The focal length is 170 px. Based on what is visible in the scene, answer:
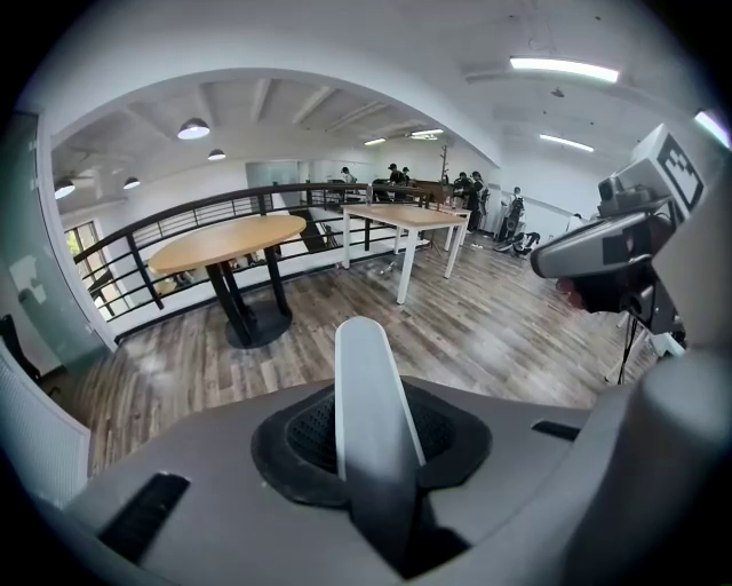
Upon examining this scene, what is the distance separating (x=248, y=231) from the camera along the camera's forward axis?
832 millimetres

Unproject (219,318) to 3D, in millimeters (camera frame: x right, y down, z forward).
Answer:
(-1299, 228, 1240)

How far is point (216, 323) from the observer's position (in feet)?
3.919

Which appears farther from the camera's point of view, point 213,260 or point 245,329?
point 245,329

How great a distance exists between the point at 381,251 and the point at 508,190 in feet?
16.111

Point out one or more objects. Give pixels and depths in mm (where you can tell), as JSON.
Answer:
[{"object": "rectangular table", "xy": [400, 214]}, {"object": "handle", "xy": [368, 401]}, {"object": "round table", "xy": [229, 243], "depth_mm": 663}]

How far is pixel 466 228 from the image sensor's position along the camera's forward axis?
321.2cm

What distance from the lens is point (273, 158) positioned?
491.6cm

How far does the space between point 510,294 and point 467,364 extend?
1476 millimetres

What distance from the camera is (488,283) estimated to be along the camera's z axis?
203.3cm

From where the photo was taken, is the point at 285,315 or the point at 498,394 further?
the point at 285,315

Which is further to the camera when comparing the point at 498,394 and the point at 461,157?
the point at 461,157

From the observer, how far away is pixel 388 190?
7.241 ft

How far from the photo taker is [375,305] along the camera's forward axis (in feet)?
5.070

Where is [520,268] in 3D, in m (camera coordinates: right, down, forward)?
(2.949, -0.470, 2.650)

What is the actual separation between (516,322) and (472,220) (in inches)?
182.17

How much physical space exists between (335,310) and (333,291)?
11.81 inches

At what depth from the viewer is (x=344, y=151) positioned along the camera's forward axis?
18.798 ft
